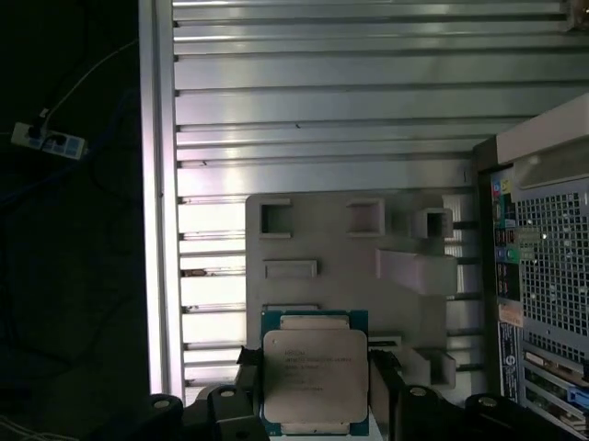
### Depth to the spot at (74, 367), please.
1.187 m

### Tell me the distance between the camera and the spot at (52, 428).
1.185 m

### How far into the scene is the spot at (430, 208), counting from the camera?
0.363 m

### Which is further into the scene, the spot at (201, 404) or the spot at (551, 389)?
The spot at (551, 389)

